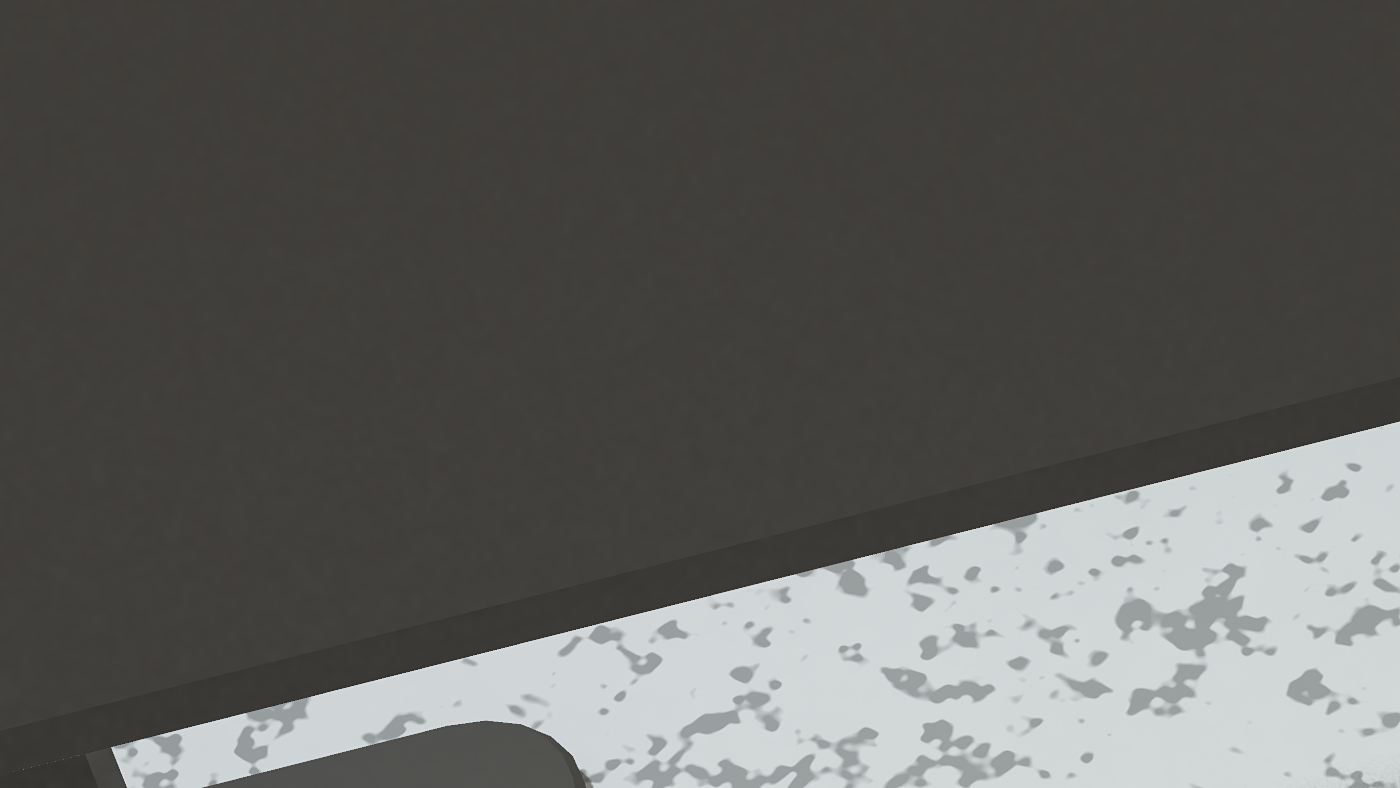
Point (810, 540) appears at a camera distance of 803 mm.
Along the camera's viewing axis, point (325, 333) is 754 mm out.
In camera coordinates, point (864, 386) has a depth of 781 mm.
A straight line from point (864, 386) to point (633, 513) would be 47 mm long.
